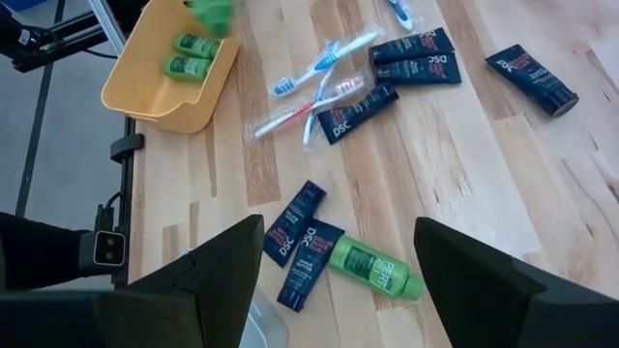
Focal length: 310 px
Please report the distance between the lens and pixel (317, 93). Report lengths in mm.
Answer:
roughly 429mm
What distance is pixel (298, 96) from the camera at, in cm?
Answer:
roughly 44cm
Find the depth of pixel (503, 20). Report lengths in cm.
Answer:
roughly 40cm
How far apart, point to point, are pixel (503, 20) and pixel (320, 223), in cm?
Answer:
roughly 35cm
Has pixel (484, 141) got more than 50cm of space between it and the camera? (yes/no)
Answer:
no
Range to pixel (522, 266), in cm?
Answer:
roughly 7cm
